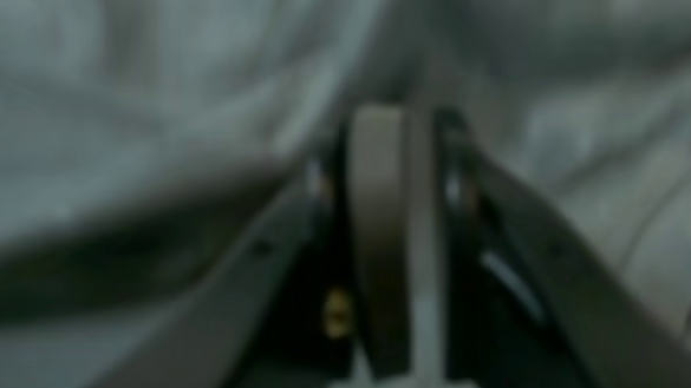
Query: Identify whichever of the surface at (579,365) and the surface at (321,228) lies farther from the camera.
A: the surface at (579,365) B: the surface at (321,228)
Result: B
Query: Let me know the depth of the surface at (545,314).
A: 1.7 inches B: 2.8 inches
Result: B
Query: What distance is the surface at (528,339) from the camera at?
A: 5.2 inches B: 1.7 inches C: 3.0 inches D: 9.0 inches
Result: C
